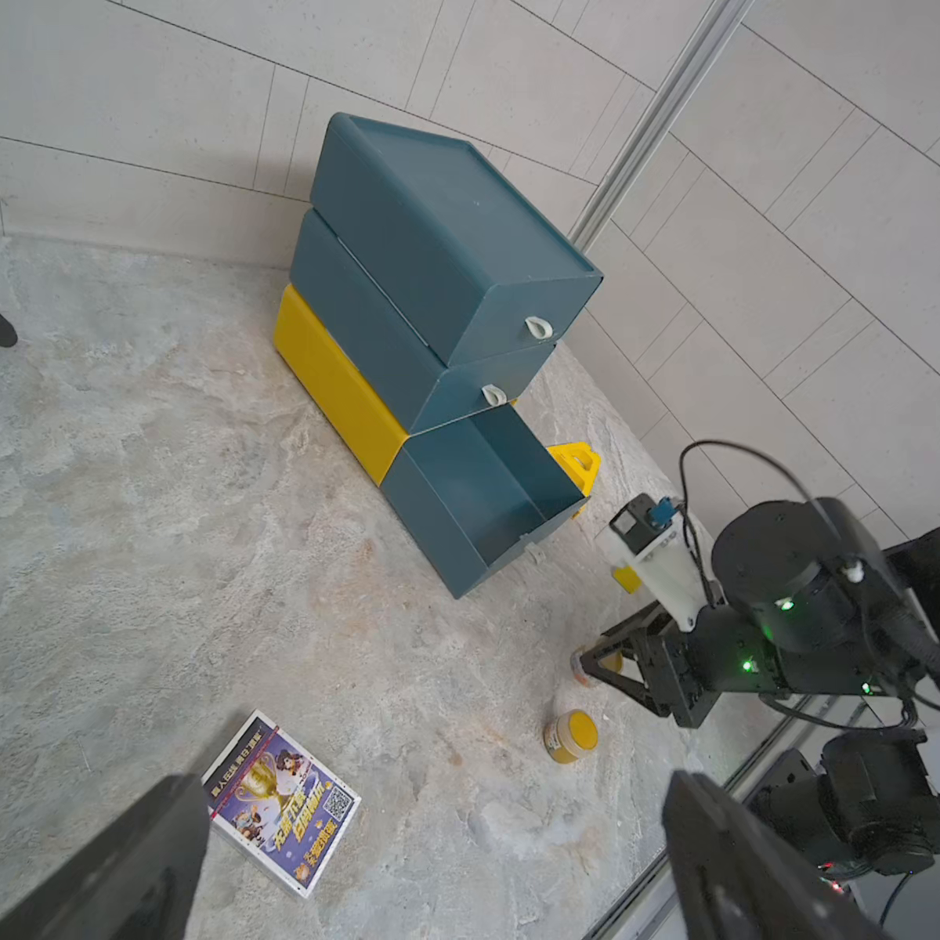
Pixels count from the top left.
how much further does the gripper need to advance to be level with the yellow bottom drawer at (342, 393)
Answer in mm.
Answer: About 411 millimetres along the axis.
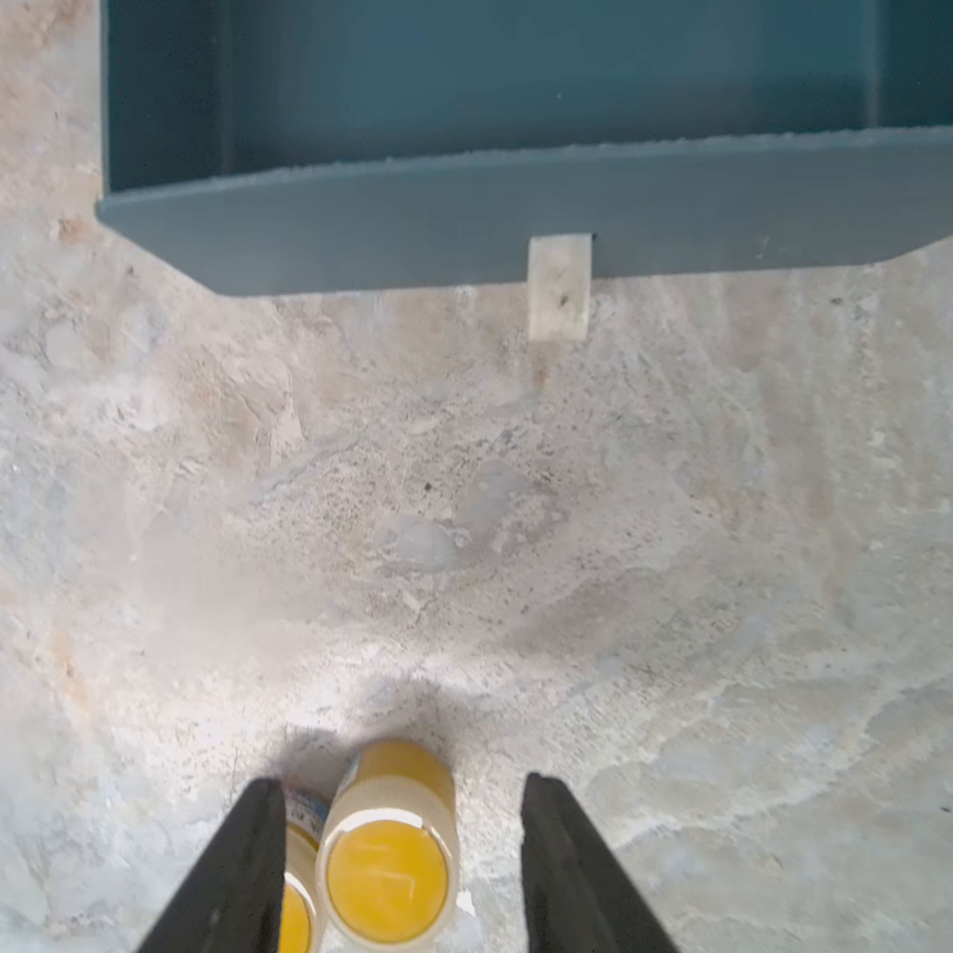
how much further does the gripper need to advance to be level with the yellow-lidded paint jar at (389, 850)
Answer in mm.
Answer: About 28 millimetres along the axis.
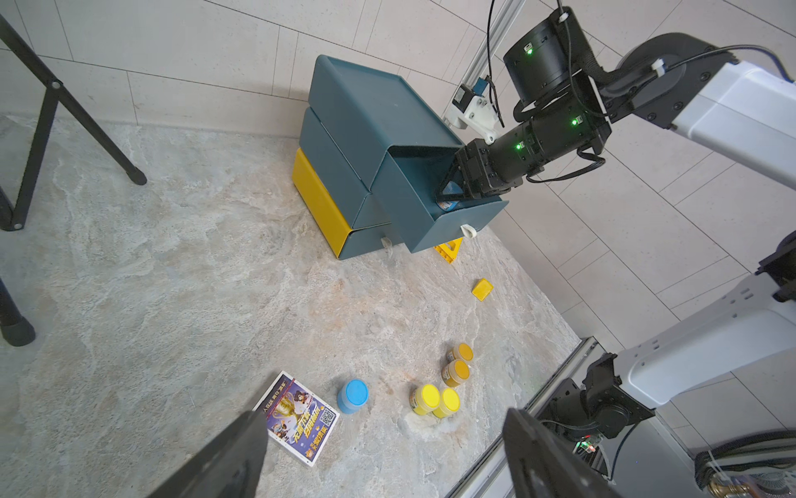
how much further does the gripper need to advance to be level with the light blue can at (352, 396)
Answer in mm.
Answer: About 160 millimetres along the axis.
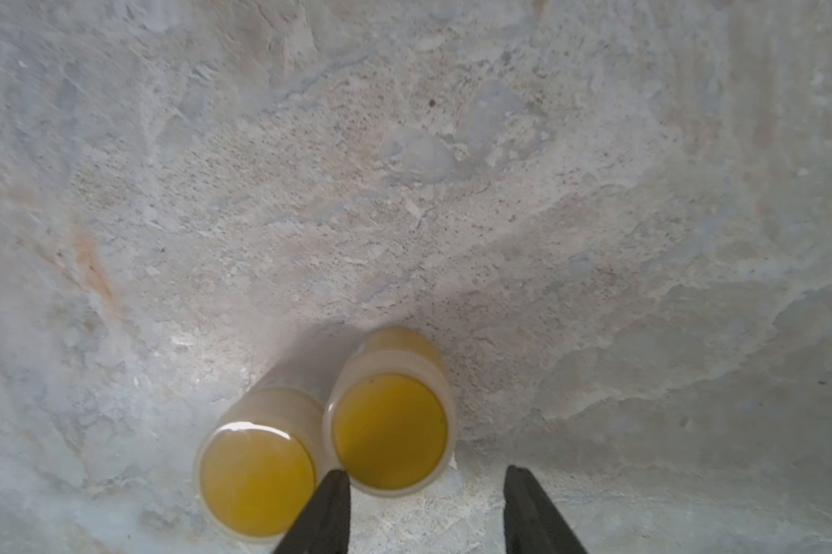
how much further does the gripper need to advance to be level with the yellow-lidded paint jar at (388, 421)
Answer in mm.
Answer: About 8 millimetres along the axis.
